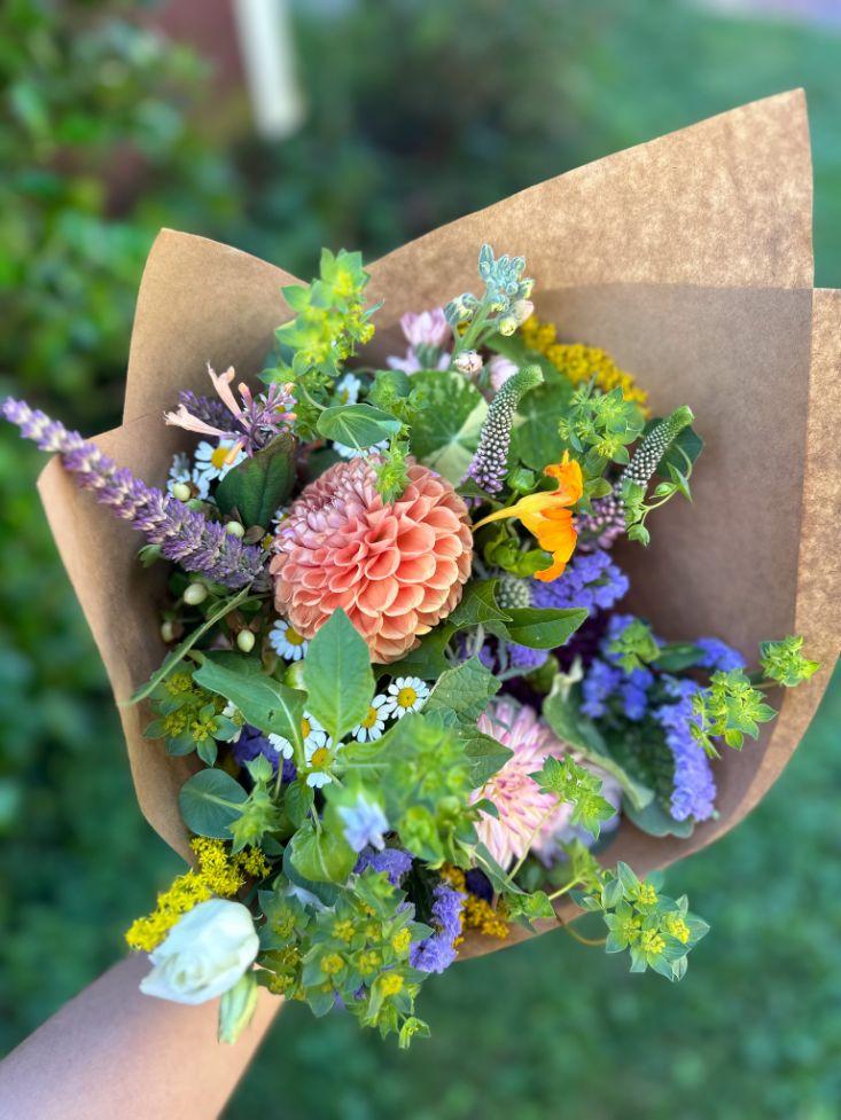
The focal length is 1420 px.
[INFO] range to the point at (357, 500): 55.5 centimetres
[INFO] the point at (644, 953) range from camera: 54.7 centimetres
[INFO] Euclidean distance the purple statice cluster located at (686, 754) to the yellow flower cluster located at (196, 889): 21.9 centimetres
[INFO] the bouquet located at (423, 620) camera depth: 55.6 centimetres
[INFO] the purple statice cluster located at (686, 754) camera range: 61.7 centimetres
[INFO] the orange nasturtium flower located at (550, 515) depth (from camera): 55.7 centimetres
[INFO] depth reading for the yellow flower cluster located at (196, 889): 54.1 centimetres
